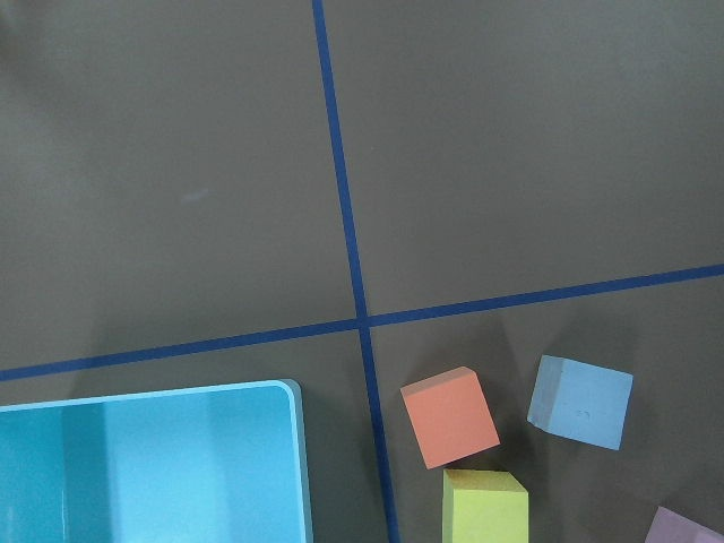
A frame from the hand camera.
Guess how far the point at 638,58 is from the lens. Report lengths in m.

0.506m

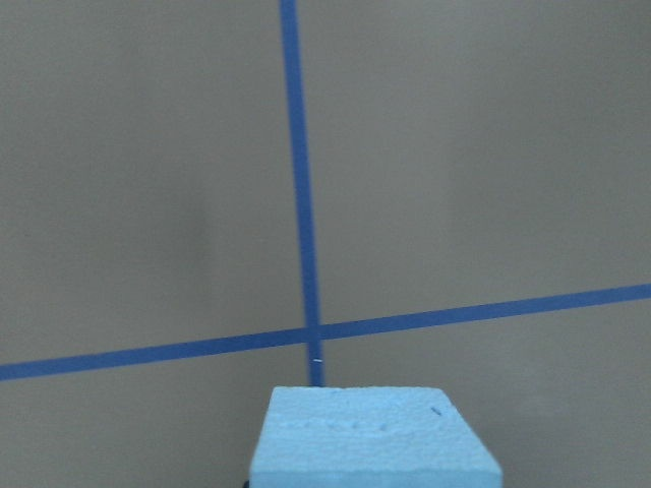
Guess how far the point at 305,451 is from the lens. Report lengths in m.

0.107m

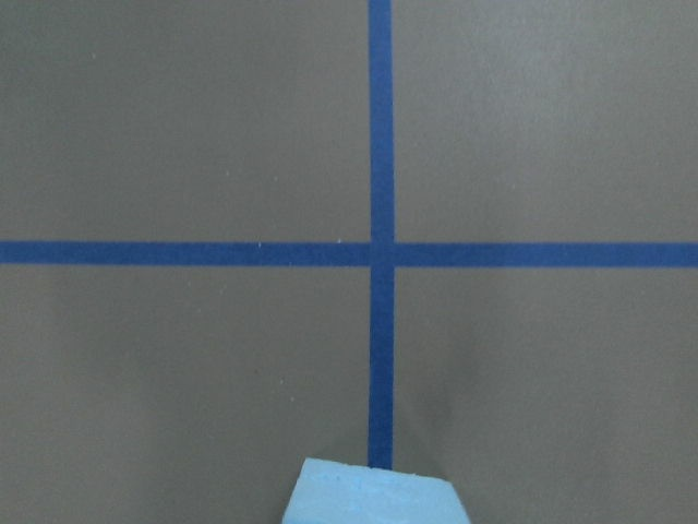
Guess how far the point at 359,280 is from the lens. Report lengths in m.

0.208m

